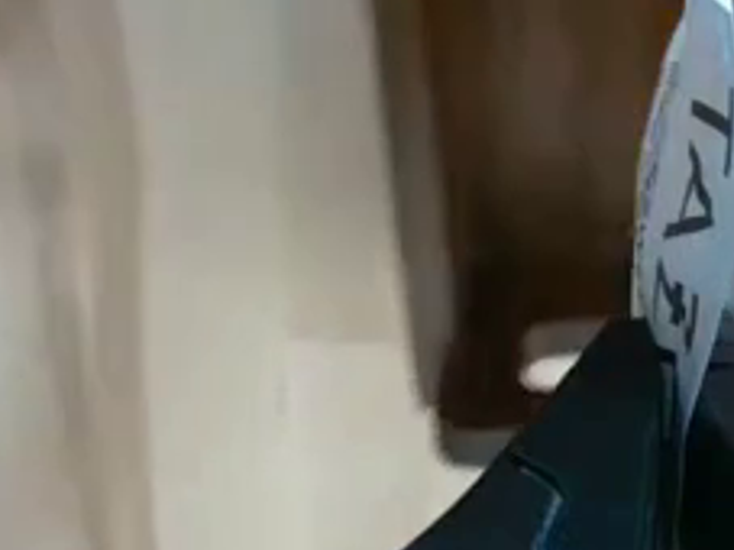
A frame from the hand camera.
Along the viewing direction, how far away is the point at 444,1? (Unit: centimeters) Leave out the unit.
19.8
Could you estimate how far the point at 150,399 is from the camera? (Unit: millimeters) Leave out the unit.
252
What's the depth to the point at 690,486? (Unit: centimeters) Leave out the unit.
8.8
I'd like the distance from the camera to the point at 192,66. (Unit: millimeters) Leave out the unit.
213
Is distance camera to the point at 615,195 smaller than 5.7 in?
No
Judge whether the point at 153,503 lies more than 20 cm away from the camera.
Yes
